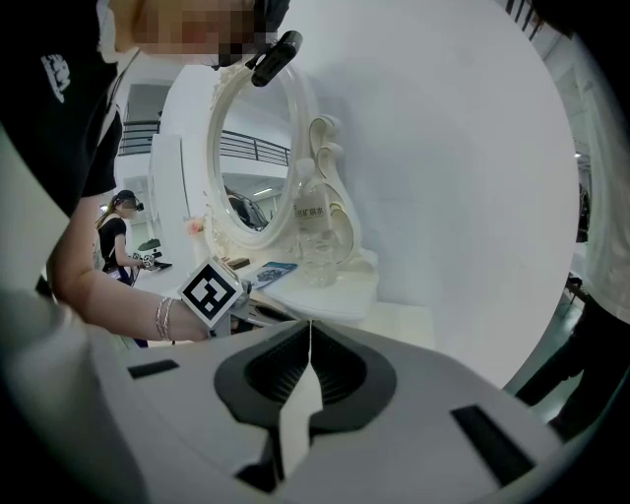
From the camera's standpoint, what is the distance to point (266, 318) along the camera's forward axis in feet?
0.684

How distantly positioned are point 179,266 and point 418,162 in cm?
152.8

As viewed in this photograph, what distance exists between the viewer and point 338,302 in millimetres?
228

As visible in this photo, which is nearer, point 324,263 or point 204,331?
point 204,331

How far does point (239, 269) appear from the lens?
451mm

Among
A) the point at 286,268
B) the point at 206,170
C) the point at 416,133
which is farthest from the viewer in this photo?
the point at 206,170

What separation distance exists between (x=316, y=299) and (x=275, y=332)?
158 millimetres

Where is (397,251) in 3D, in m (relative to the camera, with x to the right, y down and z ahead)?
(0.178, 0.004, 0.294)

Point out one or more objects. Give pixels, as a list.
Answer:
- mirror (245, 158)

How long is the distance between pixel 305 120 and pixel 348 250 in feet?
0.934

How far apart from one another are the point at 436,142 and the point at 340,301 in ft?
1.107

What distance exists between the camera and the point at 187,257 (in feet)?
3.378

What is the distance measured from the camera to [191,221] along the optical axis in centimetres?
59.8

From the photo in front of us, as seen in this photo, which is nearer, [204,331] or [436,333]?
[204,331]

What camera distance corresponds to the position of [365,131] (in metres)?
0.249

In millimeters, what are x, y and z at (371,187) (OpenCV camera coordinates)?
(120, -129, 284)

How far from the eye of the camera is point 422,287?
0.282 meters

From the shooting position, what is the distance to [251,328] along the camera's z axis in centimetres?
18.9
